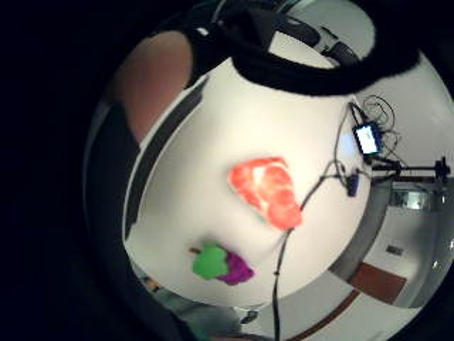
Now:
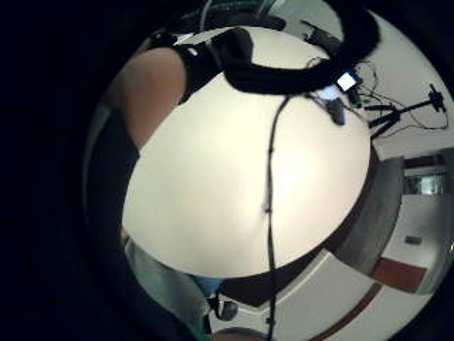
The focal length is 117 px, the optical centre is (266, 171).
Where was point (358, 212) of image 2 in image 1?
hidden
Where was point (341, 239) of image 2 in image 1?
hidden
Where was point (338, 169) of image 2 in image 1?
[339, 233]
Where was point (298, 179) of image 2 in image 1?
[313, 249]
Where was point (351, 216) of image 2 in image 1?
hidden
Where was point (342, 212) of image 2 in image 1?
[334, 257]
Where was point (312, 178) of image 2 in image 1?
[322, 245]
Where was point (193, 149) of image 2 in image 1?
[243, 246]
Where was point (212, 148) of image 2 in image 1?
[260, 244]
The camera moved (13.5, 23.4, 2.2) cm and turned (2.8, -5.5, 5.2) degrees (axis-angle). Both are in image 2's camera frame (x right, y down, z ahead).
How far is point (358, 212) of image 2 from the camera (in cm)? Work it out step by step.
Match in image 1: hidden, so can't triangulate
Depth ≈ 134.2 cm
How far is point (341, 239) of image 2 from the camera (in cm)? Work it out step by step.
Match in image 1: hidden, so can't triangulate
Depth ≈ 128.6 cm
